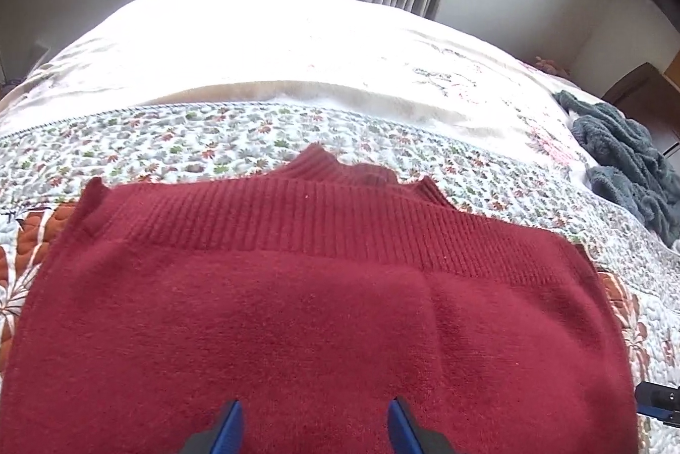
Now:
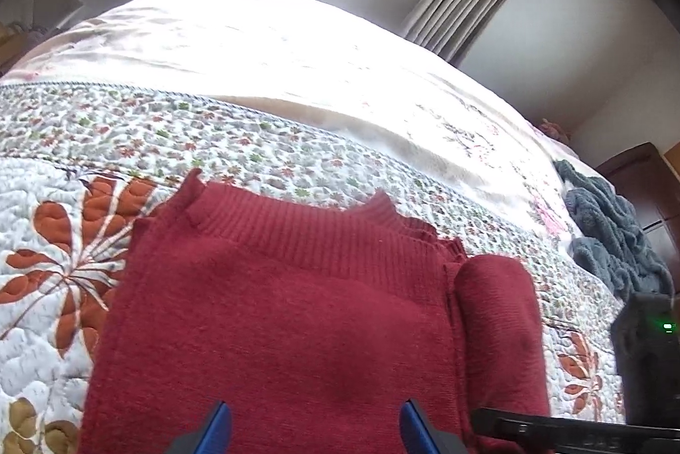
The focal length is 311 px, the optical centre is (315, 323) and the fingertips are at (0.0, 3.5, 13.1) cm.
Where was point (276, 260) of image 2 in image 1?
[169, 248]
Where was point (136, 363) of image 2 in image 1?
[32, 377]
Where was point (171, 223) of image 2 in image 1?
[67, 238]
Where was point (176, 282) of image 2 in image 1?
[66, 294]
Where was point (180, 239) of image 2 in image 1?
[75, 251]
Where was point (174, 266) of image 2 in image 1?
[66, 279]
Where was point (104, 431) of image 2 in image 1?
[12, 439]
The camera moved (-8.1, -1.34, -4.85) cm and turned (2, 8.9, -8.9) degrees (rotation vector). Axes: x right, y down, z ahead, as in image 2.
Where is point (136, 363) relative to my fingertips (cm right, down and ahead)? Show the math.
In image 1: (32, 377)
Lens distortion: too large to triangulate
Depth ≈ 14.5 cm
Right of the camera ≈ -9.5 cm
Down from the camera ≈ 2.1 cm
Offset = (right, down, depth) - fingertips = (-9.5, 2.1, 14.5) - (0.0, 3.5, 13.1) = (-9.5, -1.4, 1.4) cm
Between the fingers? no
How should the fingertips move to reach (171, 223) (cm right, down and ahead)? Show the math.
In image 1: (67, 238)
Lens distortion: too large to triangulate
Depth ≈ 17.5 cm
Right of the camera ≈ -9.1 cm
Down from the camera ≈ -6.3 cm
Offset = (right, down, depth) - fingertips = (-9.1, -6.3, 17.5) - (0.0, 3.5, 13.1) = (-9.1, -9.8, 4.4) cm
Between the fingers? no
